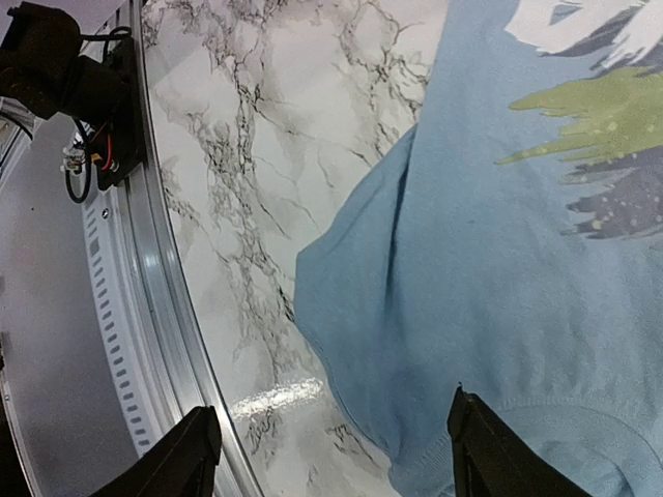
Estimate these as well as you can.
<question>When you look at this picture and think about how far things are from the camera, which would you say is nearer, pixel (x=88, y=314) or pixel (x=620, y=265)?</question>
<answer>pixel (x=620, y=265)</answer>
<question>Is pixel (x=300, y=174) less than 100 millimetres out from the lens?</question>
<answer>No.</answer>
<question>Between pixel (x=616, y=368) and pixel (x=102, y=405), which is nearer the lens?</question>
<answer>pixel (x=616, y=368)</answer>
